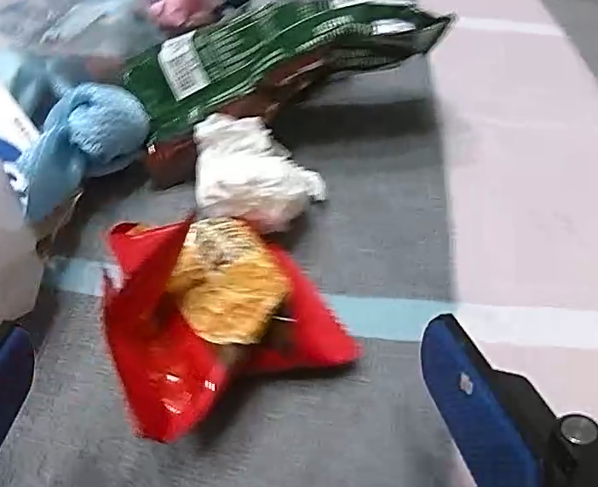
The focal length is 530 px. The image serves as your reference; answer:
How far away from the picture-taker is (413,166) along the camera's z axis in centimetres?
21.6

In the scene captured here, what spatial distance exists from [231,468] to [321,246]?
0.086m

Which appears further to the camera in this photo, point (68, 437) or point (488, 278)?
point (488, 278)

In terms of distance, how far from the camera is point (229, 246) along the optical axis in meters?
0.162

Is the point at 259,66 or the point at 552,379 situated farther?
the point at 259,66

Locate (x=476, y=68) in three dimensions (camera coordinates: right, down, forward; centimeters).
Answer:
(9.8, -9.1, 26.1)

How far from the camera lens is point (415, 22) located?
0.586 ft

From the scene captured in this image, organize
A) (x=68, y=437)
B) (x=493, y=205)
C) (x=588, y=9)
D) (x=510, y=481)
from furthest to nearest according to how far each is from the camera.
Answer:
(x=588, y=9), (x=493, y=205), (x=68, y=437), (x=510, y=481)

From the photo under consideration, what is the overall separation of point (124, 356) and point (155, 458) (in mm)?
44

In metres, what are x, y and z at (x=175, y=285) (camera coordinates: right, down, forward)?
(-0.037, 0.013, 0.155)

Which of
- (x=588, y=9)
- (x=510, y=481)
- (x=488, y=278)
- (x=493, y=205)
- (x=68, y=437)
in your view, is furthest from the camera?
(x=588, y=9)

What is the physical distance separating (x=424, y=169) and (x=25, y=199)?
157mm

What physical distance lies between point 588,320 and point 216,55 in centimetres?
17.6

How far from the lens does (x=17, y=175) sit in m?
0.181

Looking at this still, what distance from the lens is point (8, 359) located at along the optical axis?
0.313ft

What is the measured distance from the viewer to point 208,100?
0.675 feet

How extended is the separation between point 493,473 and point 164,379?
8.3 centimetres

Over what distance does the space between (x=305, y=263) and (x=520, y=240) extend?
0.083 meters

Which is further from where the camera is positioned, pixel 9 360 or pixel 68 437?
pixel 68 437

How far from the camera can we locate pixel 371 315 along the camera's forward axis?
174mm

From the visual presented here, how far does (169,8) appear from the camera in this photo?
26.6 cm

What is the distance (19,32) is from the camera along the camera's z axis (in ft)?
0.785

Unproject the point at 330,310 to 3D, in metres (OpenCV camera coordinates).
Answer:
(0.011, 0.022, 0.176)
